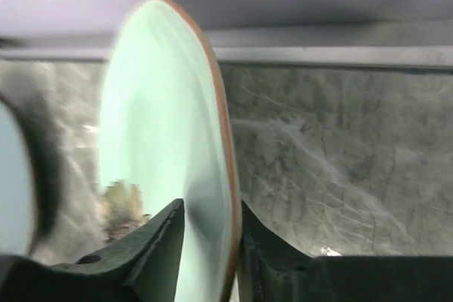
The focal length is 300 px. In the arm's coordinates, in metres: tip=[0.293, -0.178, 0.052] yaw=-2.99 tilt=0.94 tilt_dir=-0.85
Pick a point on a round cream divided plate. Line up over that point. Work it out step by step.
Round cream divided plate: pixel (4, 201)
Where the gripper would land: (207, 207)
Gap right in the picture ≈ -0.344 m
Gap up in the picture ≈ -0.047 m, after correcting for the viewing angle (in raw pixels, the point is above the landing spot)
Picture right, in the arm's axes = (cos(yaw), sin(yaw)) = (cos(-2.99), sin(-2.99)) = (-0.989, -0.151)
Picture up, in the arm's axes = (-sin(yaw), cos(yaw)) = (0.151, -0.989)
Move = gap right * picture right + gap up * picture up = -0.344 * (-0.989, -0.151) + (-0.047) * (0.151, -0.989) = (0.333, 0.098) m
Goal = tip + move = (0.293, -0.178) + (0.333, 0.098) = (0.626, -0.080) m
Length of the move = sqrt(0.333^2 + 0.098^2) = 0.347 m
Lined up to begin with (within 0.02 m)? 0.347 >= 0.02, so no
